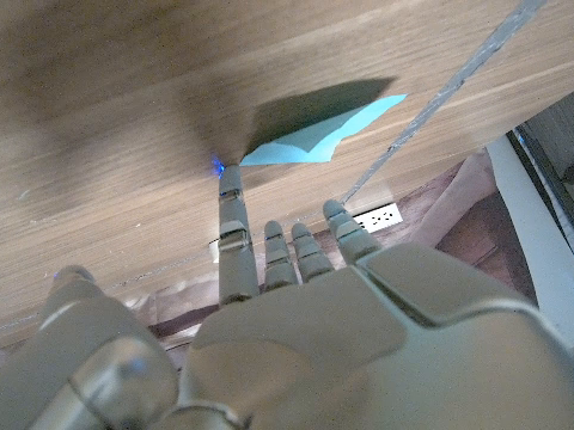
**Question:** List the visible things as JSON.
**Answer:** ["robotic hand", "wood-grain surface", "light blue paper", "blue light", "greyish diagonal strip", "white panel with dark sockets"]

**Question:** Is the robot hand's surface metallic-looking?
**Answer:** Yes, the hand has a smooth, metallic-looking surface.

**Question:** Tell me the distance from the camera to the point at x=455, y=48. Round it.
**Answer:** 0.15 m

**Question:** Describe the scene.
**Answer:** A grey robotic hand reaches over a brown wood-grain surface, with one finger extended toward a torn or folded piece of light blue paper. A small blue light glows near that fingertip, and a greyish strip runs diagonally across the wood. Beyond the edge of the surface are a white panel with dark sockets and a blurry reddish-brown background.

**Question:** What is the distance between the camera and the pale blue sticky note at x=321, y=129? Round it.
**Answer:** 0.17 m

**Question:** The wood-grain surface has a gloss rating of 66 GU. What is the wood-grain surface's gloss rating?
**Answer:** The wood-grain surface's gloss rating is 66 GU.

